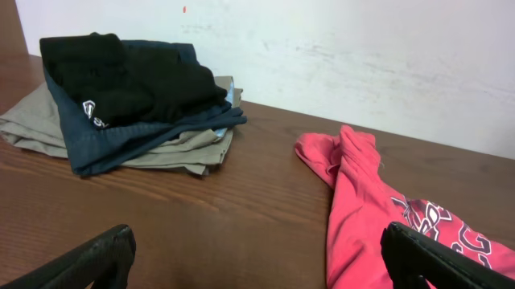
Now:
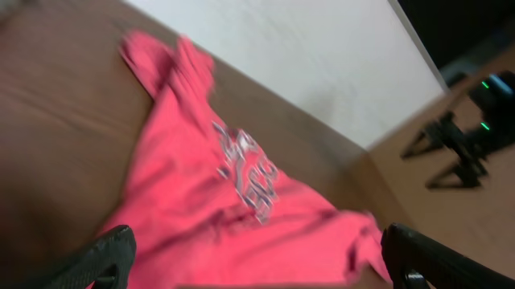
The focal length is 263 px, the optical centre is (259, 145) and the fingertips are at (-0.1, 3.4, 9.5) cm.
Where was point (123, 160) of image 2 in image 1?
[321, 248]
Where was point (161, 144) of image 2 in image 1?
[348, 229]
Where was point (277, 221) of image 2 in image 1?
out of view
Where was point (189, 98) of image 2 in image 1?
[362, 179]
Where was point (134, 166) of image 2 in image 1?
[331, 253]
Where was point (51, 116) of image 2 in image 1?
[264, 216]
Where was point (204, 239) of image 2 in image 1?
out of view
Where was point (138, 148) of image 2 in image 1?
[330, 236]
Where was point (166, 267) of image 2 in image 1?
out of view
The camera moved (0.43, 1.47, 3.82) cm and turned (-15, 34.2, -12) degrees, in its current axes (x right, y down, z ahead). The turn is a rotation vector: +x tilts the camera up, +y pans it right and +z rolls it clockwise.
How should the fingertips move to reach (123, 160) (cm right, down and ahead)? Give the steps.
Match in image 1: (321, 248)
Lens distortion: small
With the camera's turn undone = (321, 248) rotated by (15, -34.2, 12) degrees = (144, 170)
Disparity in x = 144 - 123 = 21 px
Pixels from centre = 144 - 259 = -115 px
Depth = (focal length * move right - pixels from centre * move ahead) / disparity = (263 * 0.43 - (-115) * 3.82) / 21 = (113.09 - (-439.3)) / 21 = 552.39 / 21 = 26.3 cm
Right of the camera: about -13.8 cm
Down from the camera: about 1.5 cm
Offset = (right, down, depth) - fingertips = (-13.8, 1.5, 26.3) - (-0.1, 3.4, 9.5) = (-13.7, -1.9, 16.8) cm
Between the fingers? no
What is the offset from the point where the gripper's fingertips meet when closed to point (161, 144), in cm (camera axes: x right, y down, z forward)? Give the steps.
Match in image 1: (348, 229)
Lens distortion: small, but the shift is too small to rely on once the turn is undone
Estimated depth: about 28.8 cm
Right of the camera = (x - centre x) * depth / focal length = (161 - 259) * 28.8 / 263 = -10.7 cm
Down from the camera = (y - centre y) * depth / focal length = (144 - 145) * 28.8 / 263 = -0.1 cm
Offset = (right, down, depth) - fingertips = (-10.7, -0.1, 28.8) - (-0.1, 3.4, 9.5) = (-10.6, -3.5, 19.3) cm
Between the fingers? no
